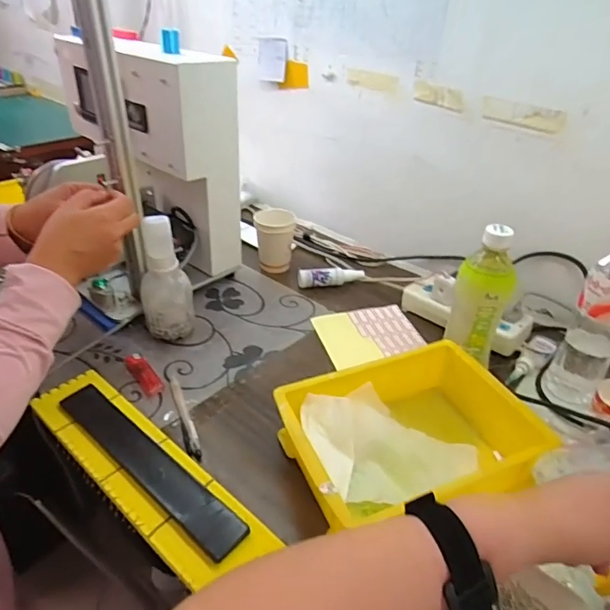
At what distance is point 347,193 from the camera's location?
928 mm

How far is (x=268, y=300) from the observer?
778mm

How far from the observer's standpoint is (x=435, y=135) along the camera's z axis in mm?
746

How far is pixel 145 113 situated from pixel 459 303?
19.91 inches

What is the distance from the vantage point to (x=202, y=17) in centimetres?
96.8

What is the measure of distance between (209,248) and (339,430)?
1.268 feet

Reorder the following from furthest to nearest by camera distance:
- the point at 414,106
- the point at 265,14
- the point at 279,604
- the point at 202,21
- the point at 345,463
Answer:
the point at 202,21 > the point at 265,14 > the point at 414,106 > the point at 345,463 > the point at 279,604

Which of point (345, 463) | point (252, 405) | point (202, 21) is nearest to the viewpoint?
point (345, 463)

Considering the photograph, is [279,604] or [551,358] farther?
[551,358]

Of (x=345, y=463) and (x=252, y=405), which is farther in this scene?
(x=252, y=405)

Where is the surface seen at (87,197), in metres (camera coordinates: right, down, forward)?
(-0.262, -0.130, 0.567)

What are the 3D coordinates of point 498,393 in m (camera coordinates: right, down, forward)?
(0.218, 0.100, 0.532)

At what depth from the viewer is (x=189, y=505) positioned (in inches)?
19.95

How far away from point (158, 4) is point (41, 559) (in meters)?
1.09

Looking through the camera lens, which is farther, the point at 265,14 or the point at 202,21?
the point at 202,21

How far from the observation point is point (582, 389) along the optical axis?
58.6cm

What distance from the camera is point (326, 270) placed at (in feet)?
2.65

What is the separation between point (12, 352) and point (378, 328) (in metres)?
0.48

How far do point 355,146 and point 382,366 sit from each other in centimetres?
47.9

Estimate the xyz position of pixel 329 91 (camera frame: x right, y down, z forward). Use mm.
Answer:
(44, -383, 841)

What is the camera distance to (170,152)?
67.2 centimetres

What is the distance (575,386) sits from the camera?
1.944 ft

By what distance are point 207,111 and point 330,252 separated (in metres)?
0.36
